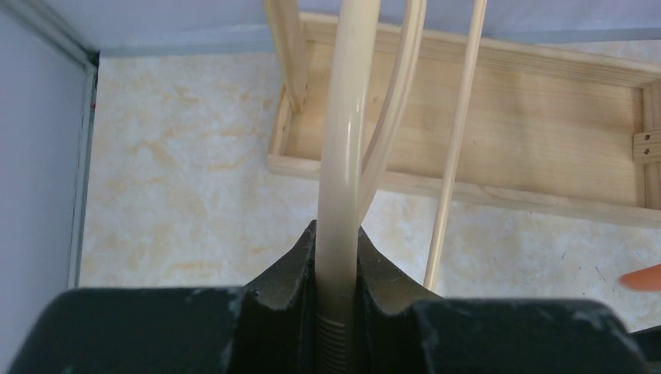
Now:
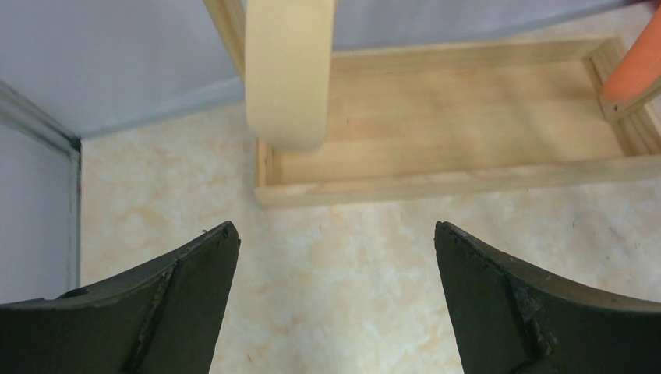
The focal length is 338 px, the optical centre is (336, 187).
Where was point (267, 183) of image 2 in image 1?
[281, 152]
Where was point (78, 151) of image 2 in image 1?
[95, 67]
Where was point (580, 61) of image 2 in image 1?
[629, 89]
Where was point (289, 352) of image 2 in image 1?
hidden
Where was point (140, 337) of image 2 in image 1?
on the gripper
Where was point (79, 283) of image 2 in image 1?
[85, 204]
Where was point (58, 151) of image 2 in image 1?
[74, 63]
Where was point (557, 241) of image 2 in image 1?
[543, 267]
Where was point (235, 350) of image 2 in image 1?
hidden
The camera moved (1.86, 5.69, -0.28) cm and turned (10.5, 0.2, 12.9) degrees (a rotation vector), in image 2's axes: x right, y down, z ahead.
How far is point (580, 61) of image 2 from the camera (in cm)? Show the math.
Match in image 1: (629, 89)
Lens distortion: small
Corrected for the turn = (629, 89) rotated by (-10.5, -0.2, -12.9) degrees = (591, 95)
Parallax in y = 95 − 61 = 34 px
Pixels from centre = 95 − 187 = -92 px
Depth = (focal length × move down − pixels from centre × move ahead) ÷ parallax = (338 × 5.69 − (-92) × (-0.28)) ÷ 34 = (1923.22 − 25.76) ÷ 34 = 1897.46 ÷ 34 = 55.8 cm
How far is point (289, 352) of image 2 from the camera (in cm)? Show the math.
Match in image 1: hidden, so can't triangulate
Estimated depth ≈ 41.8 cm
